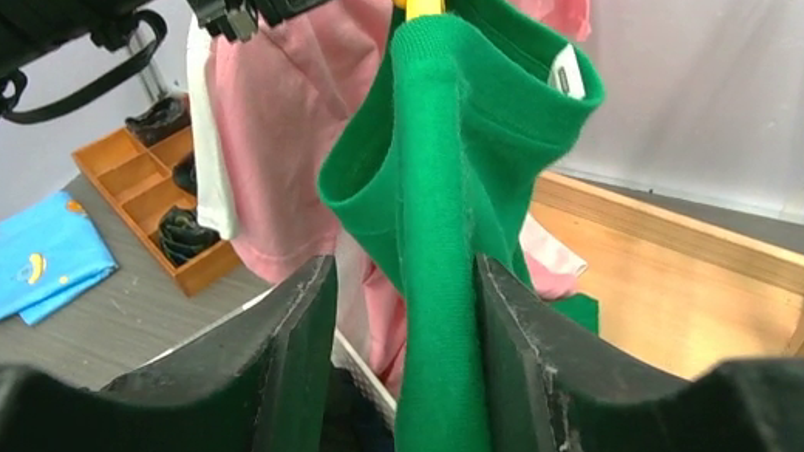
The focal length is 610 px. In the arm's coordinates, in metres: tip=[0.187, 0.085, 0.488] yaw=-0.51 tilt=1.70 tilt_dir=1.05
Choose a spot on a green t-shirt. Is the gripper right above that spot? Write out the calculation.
Green t-shirt: pixel (427, 175)
Where the gripper would land: (401, 270)
Offset right in the picture ≈ 0.009 m
Offset up in the picture ≈ 0.006 m
Picture right, in the arm's axes = (cos(yaw), sin(yaw)) = (cos(-0.51), sin(-0.51)) = (0.873, -0.488)
Picture up, in the arm's axes = (-sin(yaw), cos(yaw)) = (0.488, 0.873)
Move = offset right × picture right + offset up × picture up = 0.009 × (0.873, -0.488) + 0.006 × (0.488, 0.873) = (0.011, 0.001) m
Target = tip + move = (0.187, 0.085) + (0.011, 0.001) = (0.198, 0.086) m
Distance to move = √(0.011² + 0.001²) = 0.011 m
Lined up (within 0.02 m)? 0.011 < 0.02, so yes
